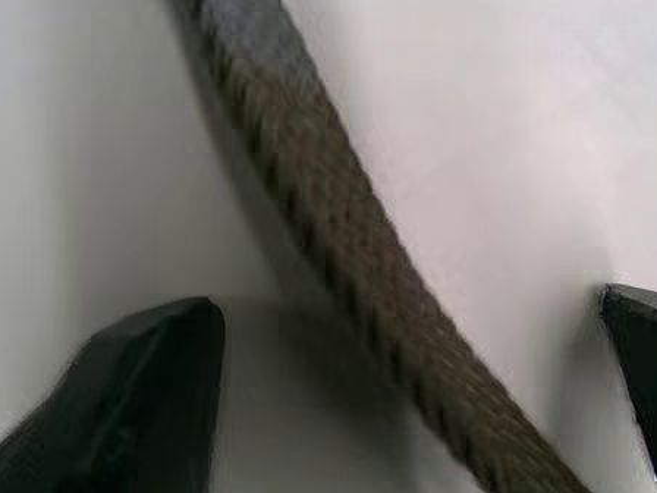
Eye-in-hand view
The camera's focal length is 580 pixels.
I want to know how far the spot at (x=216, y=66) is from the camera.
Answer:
84 mm
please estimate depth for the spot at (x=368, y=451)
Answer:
91 mm
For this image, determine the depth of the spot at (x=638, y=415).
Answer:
81 mm
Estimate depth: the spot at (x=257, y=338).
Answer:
93 mm
